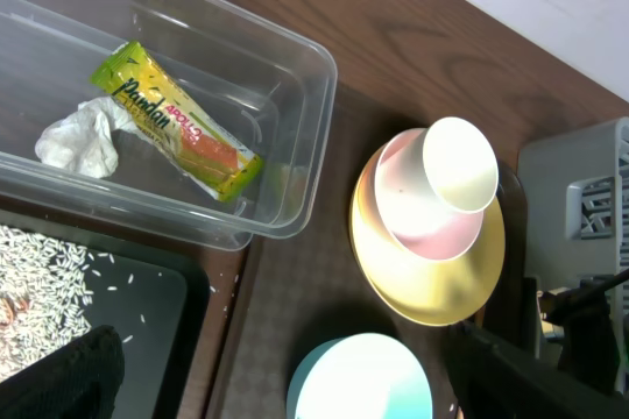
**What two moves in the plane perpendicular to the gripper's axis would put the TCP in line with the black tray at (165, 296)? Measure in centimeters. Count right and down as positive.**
[-8.8, +11.3]

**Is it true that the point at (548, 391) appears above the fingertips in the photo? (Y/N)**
N

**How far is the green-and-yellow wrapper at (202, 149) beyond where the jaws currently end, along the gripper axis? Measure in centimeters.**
21.8

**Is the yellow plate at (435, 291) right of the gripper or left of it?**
right

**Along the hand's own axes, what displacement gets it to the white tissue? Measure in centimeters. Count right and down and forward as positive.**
[-13.6, -0.1, +16.9]

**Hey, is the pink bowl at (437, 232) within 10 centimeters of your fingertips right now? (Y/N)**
N

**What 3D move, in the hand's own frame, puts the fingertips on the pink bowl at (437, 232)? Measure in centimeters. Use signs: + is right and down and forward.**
[+14.9, +10.6, +24.6]

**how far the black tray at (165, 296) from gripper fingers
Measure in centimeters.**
21.4

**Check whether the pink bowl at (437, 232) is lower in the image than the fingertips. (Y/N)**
N

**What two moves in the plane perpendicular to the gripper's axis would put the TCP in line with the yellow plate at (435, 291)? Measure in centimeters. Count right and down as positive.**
[+15.2, +16.4]

